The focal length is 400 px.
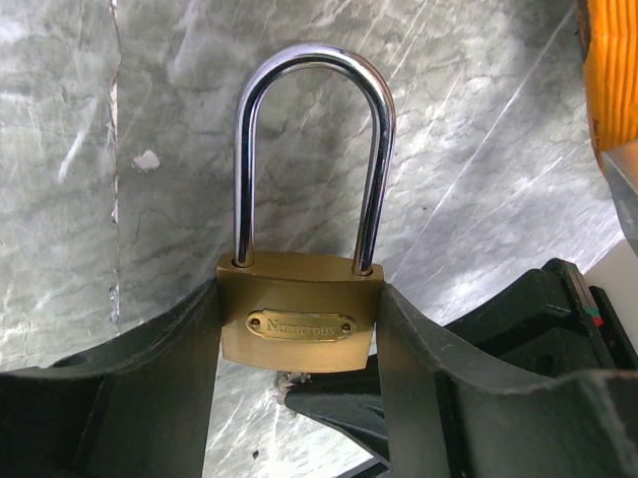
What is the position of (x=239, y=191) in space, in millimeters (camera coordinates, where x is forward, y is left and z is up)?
(122, 24, 15)

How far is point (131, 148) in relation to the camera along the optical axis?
0.366ft

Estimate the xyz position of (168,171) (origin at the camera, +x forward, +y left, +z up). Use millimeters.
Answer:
(120, 46, 21)

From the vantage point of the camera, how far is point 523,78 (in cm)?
19.0

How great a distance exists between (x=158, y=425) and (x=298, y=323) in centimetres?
6.2

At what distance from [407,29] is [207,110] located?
0.08 m

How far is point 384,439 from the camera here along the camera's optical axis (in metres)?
0.17

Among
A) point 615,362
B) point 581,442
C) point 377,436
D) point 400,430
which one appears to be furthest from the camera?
point 377,436

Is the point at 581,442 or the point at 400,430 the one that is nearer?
the point at 581,442

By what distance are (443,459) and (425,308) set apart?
189 mm

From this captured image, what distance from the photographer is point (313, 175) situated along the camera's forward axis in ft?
0.49

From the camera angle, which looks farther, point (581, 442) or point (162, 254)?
point (162, 254)

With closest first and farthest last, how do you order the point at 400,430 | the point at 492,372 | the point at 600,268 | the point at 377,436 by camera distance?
the point at 492,372, the point at 400,430, the point at 600,268, the point at 377,436

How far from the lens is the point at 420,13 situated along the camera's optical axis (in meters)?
0.14

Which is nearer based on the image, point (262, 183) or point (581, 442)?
point (581, 442)

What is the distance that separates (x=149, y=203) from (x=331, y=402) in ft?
0.36

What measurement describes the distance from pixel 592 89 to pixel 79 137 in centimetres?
17.7

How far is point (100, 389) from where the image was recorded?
0.197 ft

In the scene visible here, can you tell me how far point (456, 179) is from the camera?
20.1cm

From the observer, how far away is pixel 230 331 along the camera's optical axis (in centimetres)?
14.2

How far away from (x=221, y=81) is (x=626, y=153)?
0.12m

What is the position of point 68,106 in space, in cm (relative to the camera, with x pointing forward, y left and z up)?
(9.9, 6.3, 3.3)

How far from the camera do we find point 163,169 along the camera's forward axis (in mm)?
119
